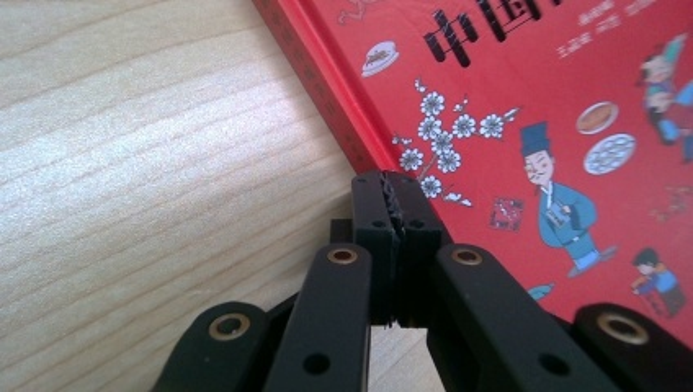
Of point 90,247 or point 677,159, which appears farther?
point 677,159

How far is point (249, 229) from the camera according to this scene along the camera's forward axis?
0.091 meters

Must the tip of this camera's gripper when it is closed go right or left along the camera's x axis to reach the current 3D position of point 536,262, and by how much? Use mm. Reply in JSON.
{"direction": "right", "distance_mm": 45}

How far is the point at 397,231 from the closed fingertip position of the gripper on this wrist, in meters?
0.037

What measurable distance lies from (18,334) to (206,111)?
0.060 meters

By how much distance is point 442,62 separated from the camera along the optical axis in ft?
0.312

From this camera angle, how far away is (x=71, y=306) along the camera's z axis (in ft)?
0.229

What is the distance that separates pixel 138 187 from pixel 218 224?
0.064 ft

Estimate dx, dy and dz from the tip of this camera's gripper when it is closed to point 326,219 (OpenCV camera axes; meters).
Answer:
(-0.016, 0.000, -0.009)

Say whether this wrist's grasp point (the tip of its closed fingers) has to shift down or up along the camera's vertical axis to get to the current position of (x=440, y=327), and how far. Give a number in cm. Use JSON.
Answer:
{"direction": "down", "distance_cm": 1.9}

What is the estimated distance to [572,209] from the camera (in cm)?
10.2

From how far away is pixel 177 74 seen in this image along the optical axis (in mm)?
90

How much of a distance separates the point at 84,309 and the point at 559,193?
12.1 cm

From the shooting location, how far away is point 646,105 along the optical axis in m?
0.102

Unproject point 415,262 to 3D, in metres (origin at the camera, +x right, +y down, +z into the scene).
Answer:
(0.015, 0.014, 0.074)

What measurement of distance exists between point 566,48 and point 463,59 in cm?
3.6

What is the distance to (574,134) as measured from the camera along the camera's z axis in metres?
0.101

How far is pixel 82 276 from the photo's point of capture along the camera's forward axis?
7.2cm

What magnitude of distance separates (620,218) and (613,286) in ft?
0.068

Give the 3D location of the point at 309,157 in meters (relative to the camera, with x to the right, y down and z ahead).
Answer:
(-0.010, -0.011, 0.105)

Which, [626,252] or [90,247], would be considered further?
[626,252]

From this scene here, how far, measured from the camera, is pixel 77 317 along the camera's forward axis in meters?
0.070

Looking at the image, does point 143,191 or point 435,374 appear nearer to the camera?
point 143,191

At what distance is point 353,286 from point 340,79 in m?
0.056

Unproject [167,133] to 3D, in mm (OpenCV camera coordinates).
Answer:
(-43, -15, 86)
